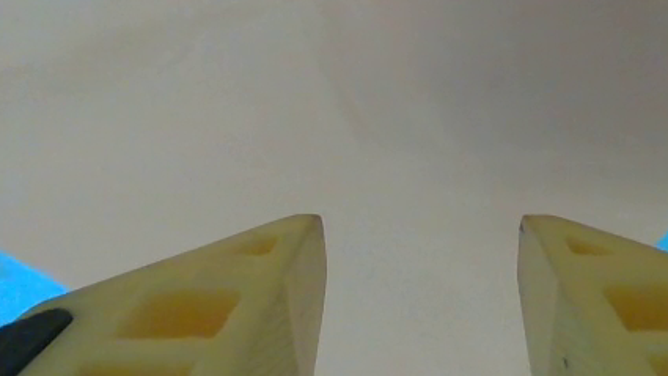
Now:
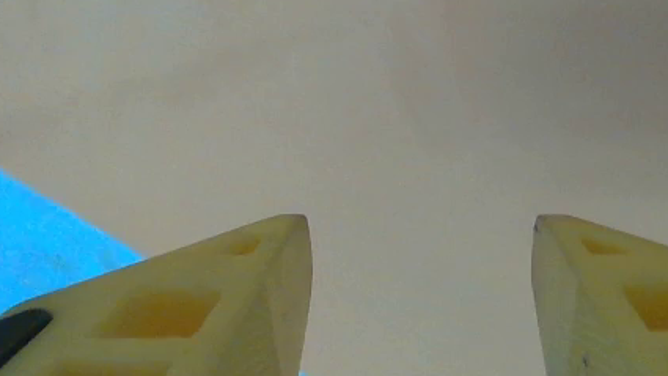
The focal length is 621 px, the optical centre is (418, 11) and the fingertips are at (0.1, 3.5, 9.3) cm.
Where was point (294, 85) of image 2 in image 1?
[206, 73]
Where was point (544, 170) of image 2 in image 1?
[493, 166]
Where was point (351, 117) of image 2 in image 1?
[275, 109]
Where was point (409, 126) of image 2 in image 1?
[342, 119]
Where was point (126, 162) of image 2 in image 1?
[13, 165]
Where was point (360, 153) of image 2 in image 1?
[288, 150]
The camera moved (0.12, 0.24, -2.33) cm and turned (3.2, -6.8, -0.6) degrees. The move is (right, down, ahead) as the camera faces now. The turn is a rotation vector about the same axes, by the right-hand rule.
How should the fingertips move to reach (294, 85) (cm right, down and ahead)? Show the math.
Same point in image 1: (206, 73)
Lens distortion: small
Corrected for the turn = (206, 73) rotated by (-3.2, 6.8, 0.6) degrees = (284, 104)
Shift in y = 104 - 85 = 19 px
Pixels from centre = 104 - 11 = 93 px
Depth = (focal length × move down - pixels from centre × move ahead) / shift = (621 × 0.24 - 93 × (-2.33)) / 19 = (149.04 - (-216.69)) / 19 = 365.73 / 19 = 19.2 cm
Right of the camera = (x - centre x) × depth / focal length = (294 - 418) × 19.2 / 621 = -3.8 cm
Down from the camera = (y - centre y) × depth / focal length = (85 - 11) × 19.2 / 621 = 2.3 cm
From the fingertips = (right, down, depth) - fingertips = (-3.8, 2.3, 19.2) - (0.1, 3.5, 9.3) = (-3.9, -1.2, 9.9) cm
Between the fingers? no
